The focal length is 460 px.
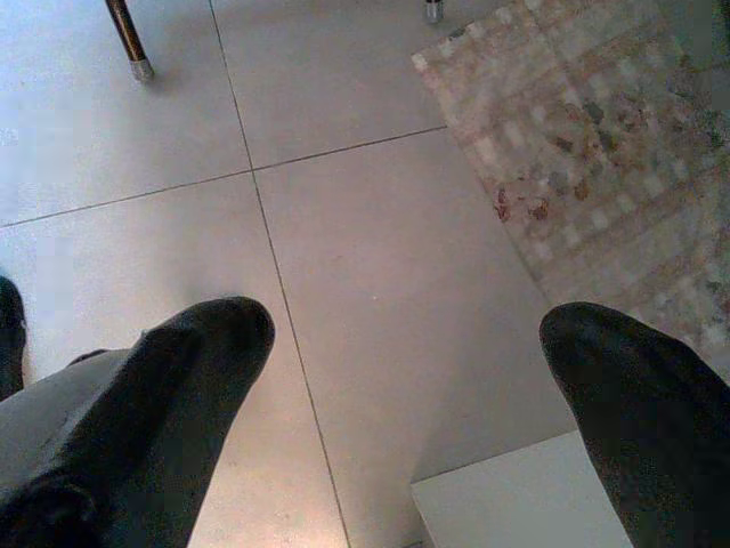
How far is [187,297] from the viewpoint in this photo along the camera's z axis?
24.93 inches

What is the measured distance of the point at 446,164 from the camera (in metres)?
0.689

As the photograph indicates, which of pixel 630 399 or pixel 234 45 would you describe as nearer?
pixel 630 399

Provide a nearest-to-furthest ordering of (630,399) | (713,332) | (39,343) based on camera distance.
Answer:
(630,399) < (39,343) < (713,332)

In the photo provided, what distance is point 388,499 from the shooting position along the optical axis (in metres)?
0.672

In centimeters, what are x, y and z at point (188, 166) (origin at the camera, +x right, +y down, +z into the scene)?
(-24.8, -14.8, 63.5)

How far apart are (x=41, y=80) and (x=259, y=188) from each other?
12.70 inches

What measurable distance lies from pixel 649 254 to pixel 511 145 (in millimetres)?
288

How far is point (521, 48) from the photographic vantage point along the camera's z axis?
70.5cm

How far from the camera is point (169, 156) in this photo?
0.632 meters

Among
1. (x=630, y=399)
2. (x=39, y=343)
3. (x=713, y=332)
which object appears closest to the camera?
(x=630, y=399)

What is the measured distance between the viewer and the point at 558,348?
95mm

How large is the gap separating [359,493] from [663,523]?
66.4 centimetres

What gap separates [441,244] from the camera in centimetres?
68.7

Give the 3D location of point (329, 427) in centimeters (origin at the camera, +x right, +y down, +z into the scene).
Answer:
(-5.3, 22.5, 66.0)

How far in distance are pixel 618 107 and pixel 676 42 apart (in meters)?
0.149

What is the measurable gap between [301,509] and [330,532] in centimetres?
5.5

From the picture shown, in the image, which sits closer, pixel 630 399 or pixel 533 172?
pixel 630 399

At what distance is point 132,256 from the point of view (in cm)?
62.4

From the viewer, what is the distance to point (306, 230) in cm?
65.7

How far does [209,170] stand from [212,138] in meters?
0.046

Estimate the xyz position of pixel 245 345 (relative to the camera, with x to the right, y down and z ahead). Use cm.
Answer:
(-2.4, 1.5, 9.1)
